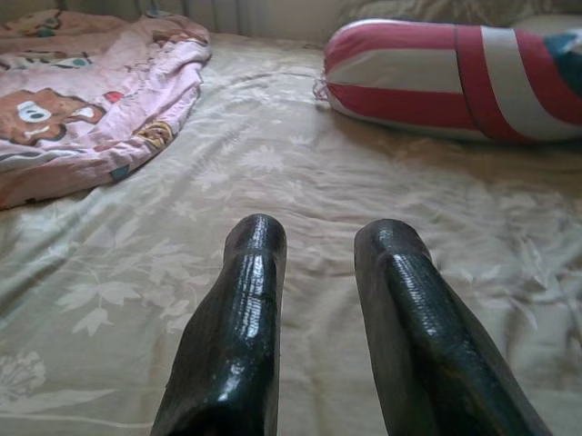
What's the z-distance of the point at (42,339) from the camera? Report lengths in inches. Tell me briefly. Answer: The point at (42,339) has a depth from the camera of 12.9 in.
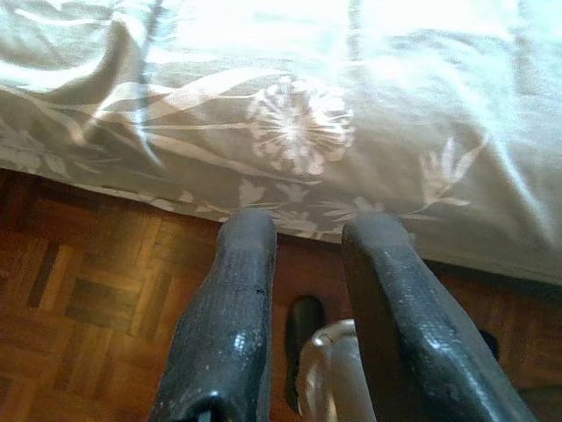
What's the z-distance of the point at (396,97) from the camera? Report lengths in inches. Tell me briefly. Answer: The point at (396,97) has a depth from the camera of 11.2 in.
